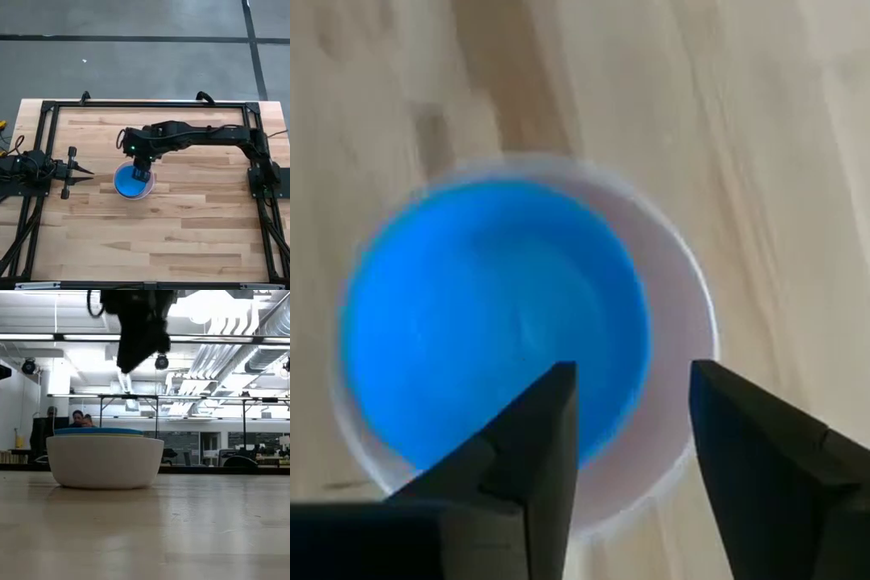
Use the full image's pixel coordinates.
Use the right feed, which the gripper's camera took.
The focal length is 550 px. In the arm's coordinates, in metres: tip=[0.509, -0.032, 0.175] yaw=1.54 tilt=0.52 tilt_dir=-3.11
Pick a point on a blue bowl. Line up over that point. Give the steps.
Blue bowl: at (487, 311)
Where the gripper would land: (626, 380)
Gap right in the image ~ -0.061 m
Gap up in the image ~ 0.030 m
Image right, in the arm's axes = (cos(yaw), sin(yaw)) = (cos(1.54), sin(1.54)) = (0.031, 1.000)
Image up, in the arm's axes = (-sin(yaw), cos(yaw)) = (-1.000, 0.031)
Move = gap right * image right + gap up * image up = -0.061 * (0.031, 1.000) + 0.030 * (-1.000, 0.031) = (-0.032, -0.060) m
Target = tip + move = (0.509, -0.032) + (-0.032, -0.060) = (0.477, -0.092) m
Distance to move = sqrt((-0.032)**2 + (-0.060)**2) = 0.068 m
Lined up to begin with (within 0.02 m)? 0.068 >= 0.02, so no
